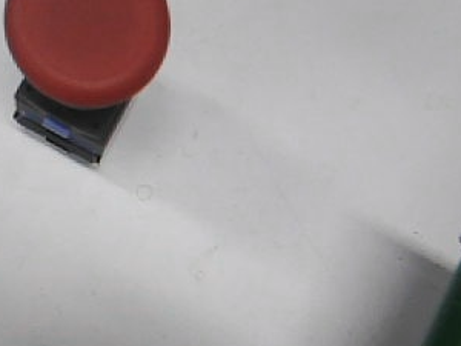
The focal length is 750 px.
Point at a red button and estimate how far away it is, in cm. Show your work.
Location: (86, 23)
Opposite edges: (5, 25), (169, 25)
Apparent size = 169 − 5 = 164 px
Physical size ≈ 3.9 cm
Depth = focal length × physical size ÷ apparent size = 750 × 3.9 ÷ 164 = 17.8 cm
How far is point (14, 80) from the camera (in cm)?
25.0
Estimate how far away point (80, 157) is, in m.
0.251
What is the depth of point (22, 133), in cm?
25.0
